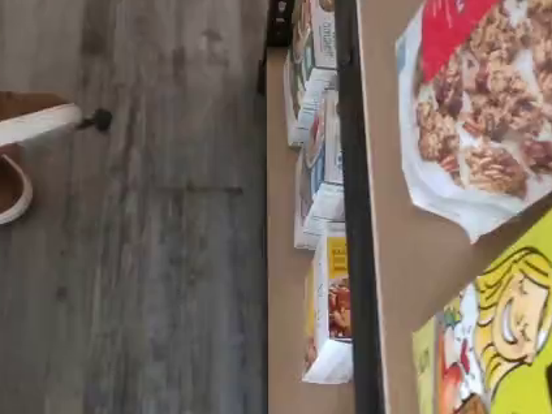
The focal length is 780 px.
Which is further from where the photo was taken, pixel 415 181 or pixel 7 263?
pixel 7 263

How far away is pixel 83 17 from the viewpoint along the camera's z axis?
128.0cm

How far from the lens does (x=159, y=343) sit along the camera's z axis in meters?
1.061

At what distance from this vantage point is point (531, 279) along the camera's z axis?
0.227m

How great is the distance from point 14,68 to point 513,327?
112.2 centimetres

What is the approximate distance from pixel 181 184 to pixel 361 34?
777 mm

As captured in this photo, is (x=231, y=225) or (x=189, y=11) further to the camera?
(x=189, y=11)

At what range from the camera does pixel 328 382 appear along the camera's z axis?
0.972 m

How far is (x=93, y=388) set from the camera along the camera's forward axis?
1029 millimetres

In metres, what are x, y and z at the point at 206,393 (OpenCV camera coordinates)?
(-0.090, 0.242, 1.038)

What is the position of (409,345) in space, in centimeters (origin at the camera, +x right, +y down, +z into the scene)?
(5.8, 6.0, 33.9)

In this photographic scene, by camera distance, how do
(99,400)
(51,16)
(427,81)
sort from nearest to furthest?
(427,81), (99,400), (51,16)

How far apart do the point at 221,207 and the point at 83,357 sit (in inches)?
10.90

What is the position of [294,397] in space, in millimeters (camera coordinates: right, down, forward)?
(24, 235, 976)

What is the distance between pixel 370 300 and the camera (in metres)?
0.365

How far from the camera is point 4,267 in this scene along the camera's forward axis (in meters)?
1.090

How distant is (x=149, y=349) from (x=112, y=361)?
1.86 inches

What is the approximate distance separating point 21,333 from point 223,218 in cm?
30.5

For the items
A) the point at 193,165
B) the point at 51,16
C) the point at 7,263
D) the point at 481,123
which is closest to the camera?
the point at 481,123

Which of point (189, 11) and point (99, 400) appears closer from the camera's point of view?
point (99, 400)

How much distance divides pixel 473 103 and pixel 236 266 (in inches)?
32.58

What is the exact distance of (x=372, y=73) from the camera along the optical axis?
399 mm

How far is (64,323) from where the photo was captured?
3.487 ft
